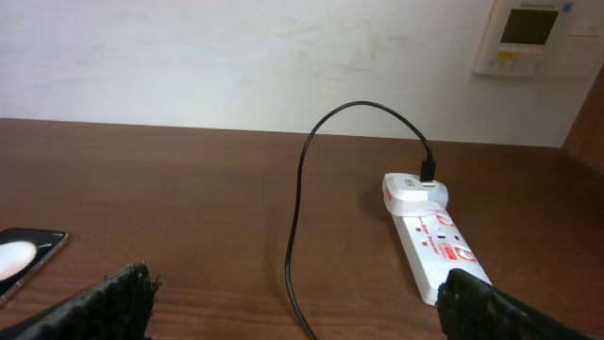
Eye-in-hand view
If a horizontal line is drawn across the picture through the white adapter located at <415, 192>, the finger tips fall below it.
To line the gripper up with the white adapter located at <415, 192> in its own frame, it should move 5.2 inches to the right and 3.9 inches down.
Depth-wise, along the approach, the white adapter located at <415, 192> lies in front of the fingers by 9.3 inches.
